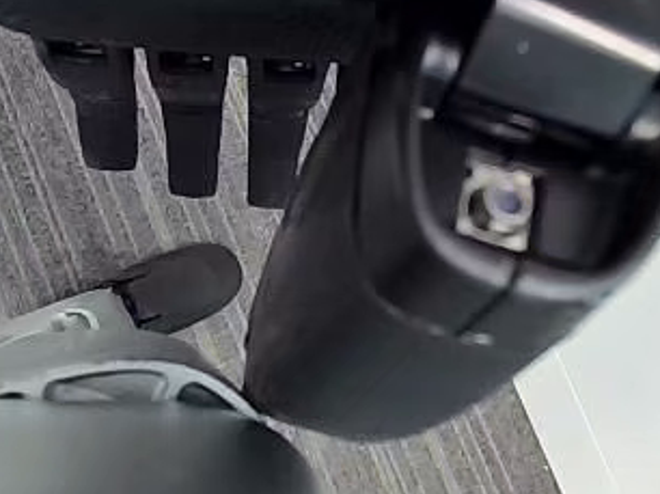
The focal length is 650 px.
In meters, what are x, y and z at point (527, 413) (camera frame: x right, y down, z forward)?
(0.198, 0.166, 0.683)

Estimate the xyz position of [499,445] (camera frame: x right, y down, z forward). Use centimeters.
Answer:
(16.6, 19.4, 67.0)

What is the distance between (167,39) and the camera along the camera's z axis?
75mm

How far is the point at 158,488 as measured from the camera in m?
0.12

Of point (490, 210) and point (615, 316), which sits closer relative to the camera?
point (490, 210)

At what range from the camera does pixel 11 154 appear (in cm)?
59.5

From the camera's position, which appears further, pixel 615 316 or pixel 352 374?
pixel 615 316

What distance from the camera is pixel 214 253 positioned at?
62.1cm

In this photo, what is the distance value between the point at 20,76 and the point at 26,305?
21.8 cm

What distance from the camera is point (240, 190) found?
0.65m

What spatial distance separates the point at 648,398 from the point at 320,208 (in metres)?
0.52

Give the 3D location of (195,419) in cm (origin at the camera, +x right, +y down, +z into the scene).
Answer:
(-2.6, 3.3, 12.8)

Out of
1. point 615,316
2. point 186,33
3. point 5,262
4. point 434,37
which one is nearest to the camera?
point 434,37

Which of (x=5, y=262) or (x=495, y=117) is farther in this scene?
(x=5, y=262)

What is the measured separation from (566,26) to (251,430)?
0.10m

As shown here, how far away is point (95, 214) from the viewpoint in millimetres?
610

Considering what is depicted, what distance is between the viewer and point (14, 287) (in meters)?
0.58

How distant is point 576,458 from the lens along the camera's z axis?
2.146 feet

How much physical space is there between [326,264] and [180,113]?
0.07 metres

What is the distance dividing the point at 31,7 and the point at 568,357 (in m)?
0.59

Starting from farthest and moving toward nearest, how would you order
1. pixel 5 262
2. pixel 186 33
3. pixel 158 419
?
1. pixel 5 262
2. pixel 158 419
3. pixel 186 33

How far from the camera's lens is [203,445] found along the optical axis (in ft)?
0.40

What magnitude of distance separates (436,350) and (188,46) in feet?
0.15
